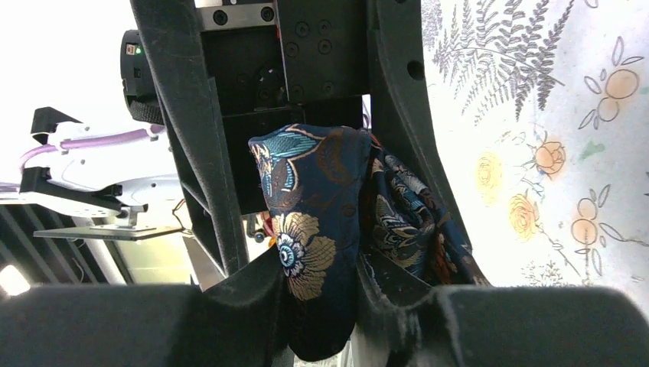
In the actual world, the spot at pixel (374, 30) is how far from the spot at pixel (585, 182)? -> Somewhere around 111 millimetres.
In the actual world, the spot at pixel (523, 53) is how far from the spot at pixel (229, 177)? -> Somewhere around 170 millimetres.
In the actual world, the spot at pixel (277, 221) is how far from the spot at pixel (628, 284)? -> Somewhere around 134 millimetres.
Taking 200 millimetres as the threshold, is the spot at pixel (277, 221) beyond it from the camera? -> Nope.
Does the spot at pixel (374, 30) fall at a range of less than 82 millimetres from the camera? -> Nope.
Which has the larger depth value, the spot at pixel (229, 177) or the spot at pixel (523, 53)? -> My answer is the spot at pixel (523, 53).
